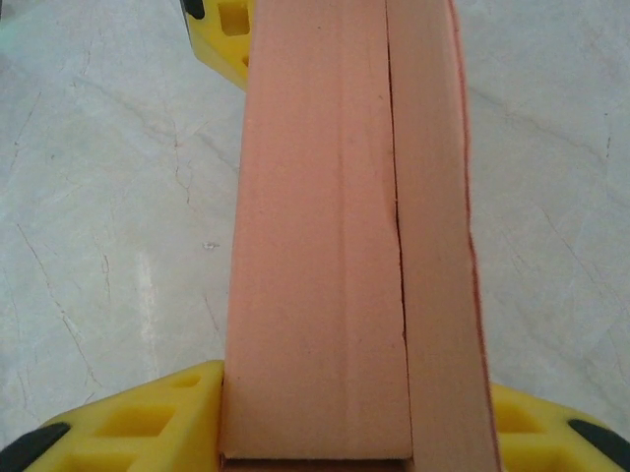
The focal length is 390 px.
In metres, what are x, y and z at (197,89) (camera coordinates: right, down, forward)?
(-0.091, -0.119, 0.311)

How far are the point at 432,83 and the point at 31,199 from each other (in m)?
0.312

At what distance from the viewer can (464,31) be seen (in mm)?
315

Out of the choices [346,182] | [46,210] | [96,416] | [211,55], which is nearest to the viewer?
[96,416]

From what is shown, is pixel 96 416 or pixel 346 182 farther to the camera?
pixel 346 182

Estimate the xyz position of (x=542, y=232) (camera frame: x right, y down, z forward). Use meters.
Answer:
(0.148, -0.003, 0.245)

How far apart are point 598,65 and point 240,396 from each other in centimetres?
35.6

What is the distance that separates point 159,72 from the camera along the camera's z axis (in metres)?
0.322

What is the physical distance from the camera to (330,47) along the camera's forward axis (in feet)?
0.346

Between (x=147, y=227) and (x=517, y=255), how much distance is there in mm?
245

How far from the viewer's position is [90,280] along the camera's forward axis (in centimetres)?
25.5

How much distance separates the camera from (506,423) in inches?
2.84

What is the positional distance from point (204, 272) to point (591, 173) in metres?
0.267

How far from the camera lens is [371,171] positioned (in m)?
0.093

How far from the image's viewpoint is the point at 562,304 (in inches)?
8.94

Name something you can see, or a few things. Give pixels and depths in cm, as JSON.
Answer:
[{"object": "pale marbled counter", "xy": [99, 197], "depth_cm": 28.0}, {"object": "box", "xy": [335, 247], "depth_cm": 8.7}]

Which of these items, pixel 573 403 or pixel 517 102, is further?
pixel 517 102

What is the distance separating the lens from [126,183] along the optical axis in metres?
0.283
